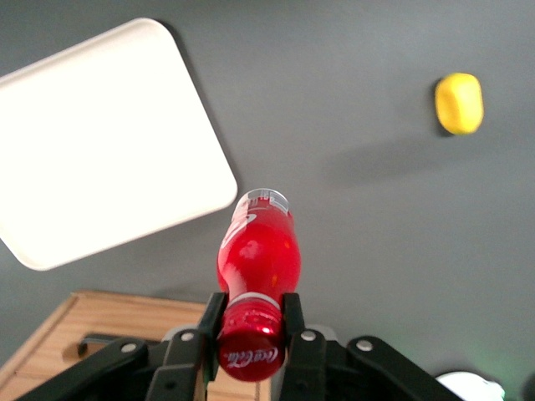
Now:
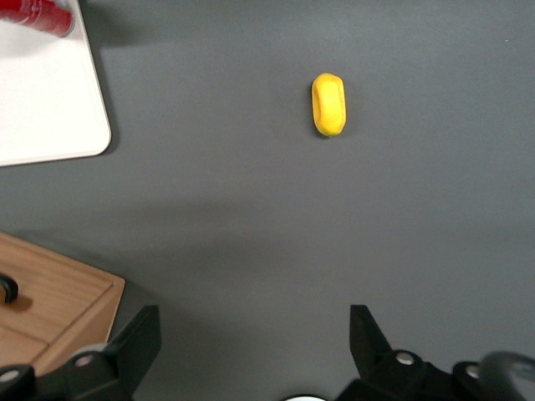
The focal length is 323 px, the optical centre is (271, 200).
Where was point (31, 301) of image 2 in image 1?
hidden
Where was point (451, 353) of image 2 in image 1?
out of view
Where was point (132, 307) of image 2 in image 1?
hidden
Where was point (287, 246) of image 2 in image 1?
[422, 245]
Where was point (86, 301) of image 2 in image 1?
hidden
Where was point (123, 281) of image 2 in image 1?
hidden
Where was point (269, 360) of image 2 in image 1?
[412, 349]
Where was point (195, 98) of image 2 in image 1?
[315, 127]
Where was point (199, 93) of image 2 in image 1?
[319, 121]
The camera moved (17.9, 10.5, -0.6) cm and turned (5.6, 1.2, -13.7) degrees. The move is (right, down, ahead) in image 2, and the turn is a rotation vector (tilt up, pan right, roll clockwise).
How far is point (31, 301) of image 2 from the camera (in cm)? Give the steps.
Same point in image 1: hidden, so can't triangulate
Depth by eye ≈ 44.1 cm
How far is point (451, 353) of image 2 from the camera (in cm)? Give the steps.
Same point in image 1: out of view, so can't triangulate
Depth by eye ≈ 57.8 cm
